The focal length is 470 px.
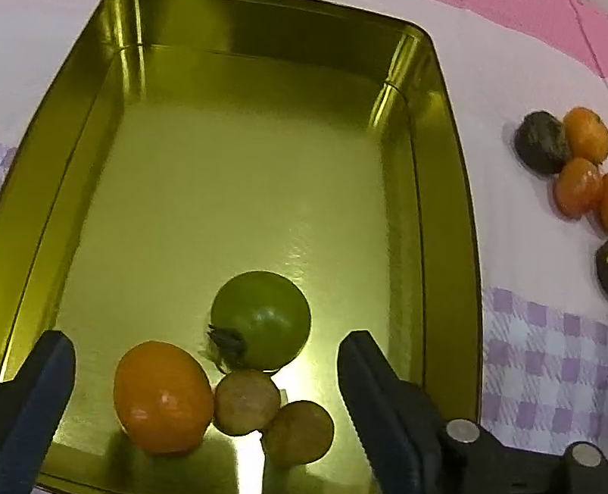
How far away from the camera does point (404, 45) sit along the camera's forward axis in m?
0.236

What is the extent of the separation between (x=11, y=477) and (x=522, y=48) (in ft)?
1.341

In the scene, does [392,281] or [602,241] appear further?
[602,241]

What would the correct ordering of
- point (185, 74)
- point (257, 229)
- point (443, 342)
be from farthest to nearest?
point (185, 74) > point (257, 229) > point (443, 342)

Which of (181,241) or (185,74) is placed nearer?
(181,241)

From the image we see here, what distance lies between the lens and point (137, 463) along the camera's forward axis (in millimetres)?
153

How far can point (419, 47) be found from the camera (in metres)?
0.230

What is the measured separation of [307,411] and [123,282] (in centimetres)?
9.1

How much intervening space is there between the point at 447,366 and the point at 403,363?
0.026 m

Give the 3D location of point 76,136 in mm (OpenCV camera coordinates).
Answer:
(-107, -53, 199)

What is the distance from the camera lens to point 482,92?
11.41 inches

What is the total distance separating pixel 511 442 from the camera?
18.8 cm

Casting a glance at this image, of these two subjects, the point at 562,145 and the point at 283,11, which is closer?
the point at 283,11

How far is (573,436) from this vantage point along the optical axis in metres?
0.194

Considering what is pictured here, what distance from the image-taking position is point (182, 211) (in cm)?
20.3

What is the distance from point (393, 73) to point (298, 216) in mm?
110

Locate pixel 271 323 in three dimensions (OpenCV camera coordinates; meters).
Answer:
(-0.011, 0.026, 0.159)

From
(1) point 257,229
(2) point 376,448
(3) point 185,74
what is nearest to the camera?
(2) point 376,448

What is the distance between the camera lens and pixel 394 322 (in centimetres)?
20.2

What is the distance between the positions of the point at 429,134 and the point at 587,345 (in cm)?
14.4

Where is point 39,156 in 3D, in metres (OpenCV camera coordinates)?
(-0.105, -0.036, 0.163)

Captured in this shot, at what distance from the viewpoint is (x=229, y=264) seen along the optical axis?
0.197 meters

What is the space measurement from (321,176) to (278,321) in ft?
0.302
